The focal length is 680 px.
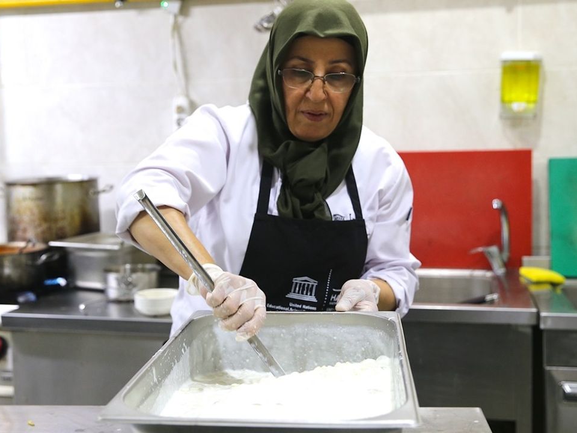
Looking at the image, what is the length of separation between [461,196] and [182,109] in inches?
46.3

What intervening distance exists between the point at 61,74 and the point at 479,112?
5.75 feet

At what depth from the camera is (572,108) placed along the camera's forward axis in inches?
102

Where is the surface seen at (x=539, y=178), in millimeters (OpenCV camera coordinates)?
(969, -147, 2643)

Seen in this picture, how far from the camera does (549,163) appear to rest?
258 cm

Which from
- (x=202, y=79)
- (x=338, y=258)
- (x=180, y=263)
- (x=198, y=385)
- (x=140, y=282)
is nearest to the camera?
(x=198, y=385)

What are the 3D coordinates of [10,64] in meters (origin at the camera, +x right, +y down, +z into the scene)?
(-1.21, -0.66, 2.93)

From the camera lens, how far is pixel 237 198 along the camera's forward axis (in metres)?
1.63

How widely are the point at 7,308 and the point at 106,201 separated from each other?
791 mm

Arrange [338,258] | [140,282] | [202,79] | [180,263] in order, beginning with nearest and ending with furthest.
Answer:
[180,263] → [338,258] → [140,282] → [202,79]

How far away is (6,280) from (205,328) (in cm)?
146

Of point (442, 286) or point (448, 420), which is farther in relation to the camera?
point (442, 286)

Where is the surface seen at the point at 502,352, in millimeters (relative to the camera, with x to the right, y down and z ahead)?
(655, 416, 2096)

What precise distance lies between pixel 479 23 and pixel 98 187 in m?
1.69

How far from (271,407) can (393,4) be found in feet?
6.75

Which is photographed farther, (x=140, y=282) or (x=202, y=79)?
(x=202, y=79)

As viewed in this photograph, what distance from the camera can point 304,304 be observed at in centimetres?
164

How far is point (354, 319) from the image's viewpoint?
122cm

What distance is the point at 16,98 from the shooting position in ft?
9.65

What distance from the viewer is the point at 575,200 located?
2.56m

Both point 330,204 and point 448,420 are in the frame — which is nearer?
point 448,420

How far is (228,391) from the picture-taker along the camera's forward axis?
108cm

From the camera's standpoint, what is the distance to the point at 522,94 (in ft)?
8.38
